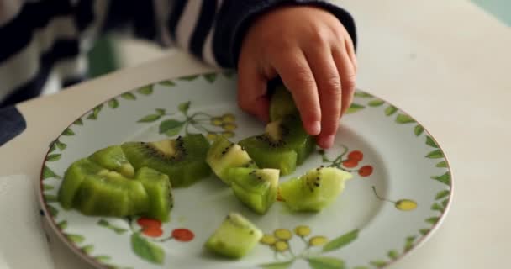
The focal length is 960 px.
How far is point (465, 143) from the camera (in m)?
0.507
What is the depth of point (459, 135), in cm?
51.4
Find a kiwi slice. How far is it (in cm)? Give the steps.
Location: (172, 157)
Edges: (123, 150), (207, 163)
Apparent size = √((207 − 123)² + (163 − 150)²) = 85 px
Real size ≈ 4.2 cm
Depth = focal length × real size / apparent size = 960 × 4.2 / 85 = 47.4 cm
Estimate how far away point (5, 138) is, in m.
0.509
